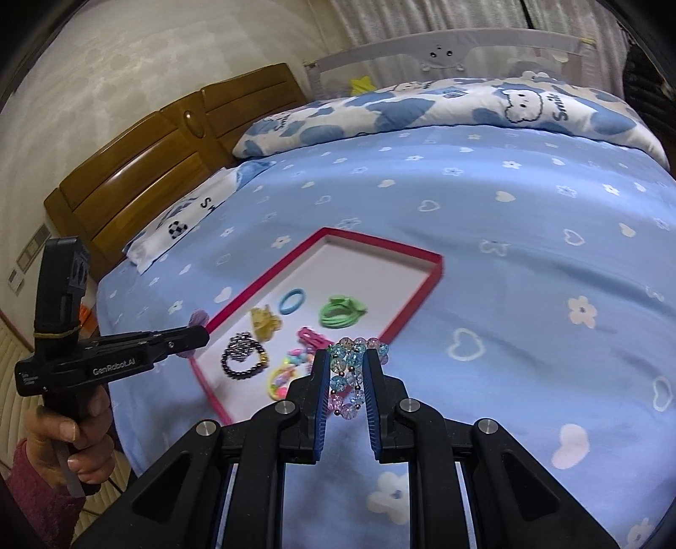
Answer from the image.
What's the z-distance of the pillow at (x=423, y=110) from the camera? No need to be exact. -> 0.74 meters.
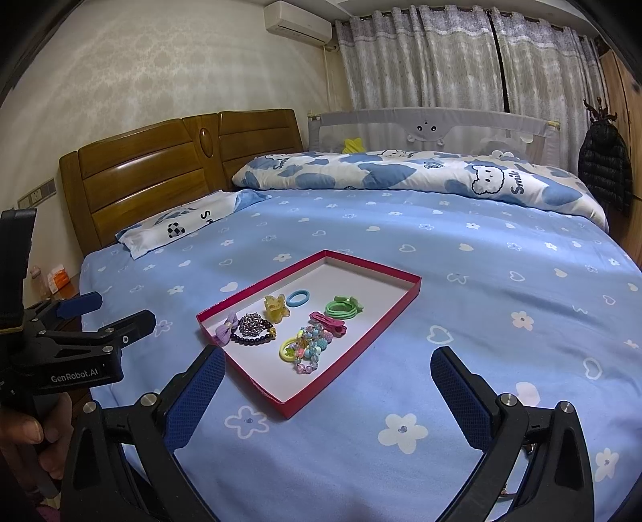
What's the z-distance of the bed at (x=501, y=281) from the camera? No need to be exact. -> 0.37 meters.
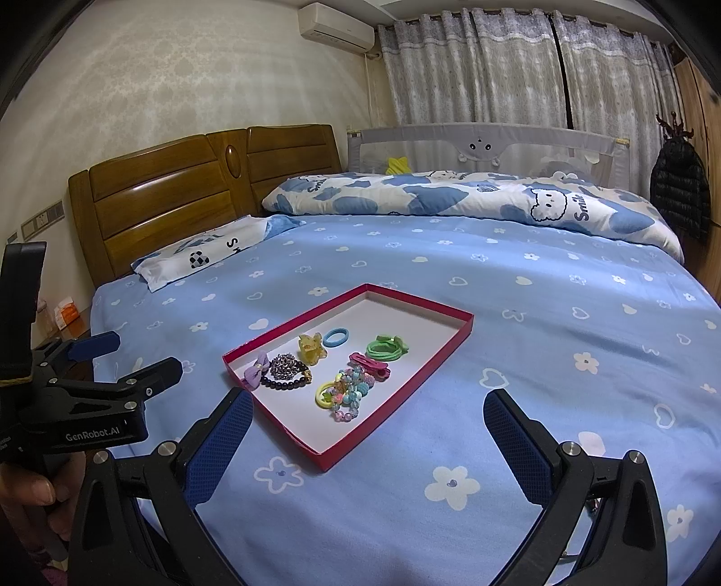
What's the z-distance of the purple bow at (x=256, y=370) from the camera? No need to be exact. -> 0.31 meters.
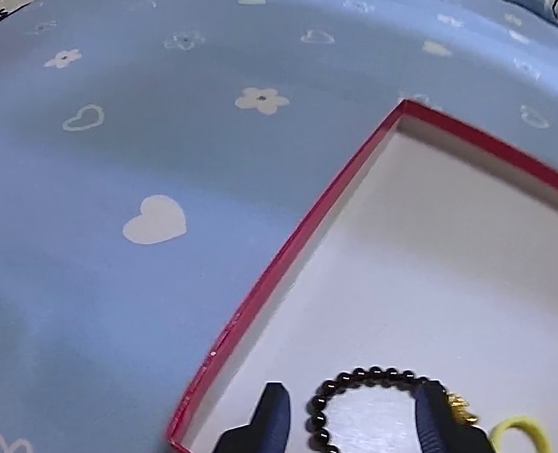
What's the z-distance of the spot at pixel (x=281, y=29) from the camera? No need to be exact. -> 0.43 meters.
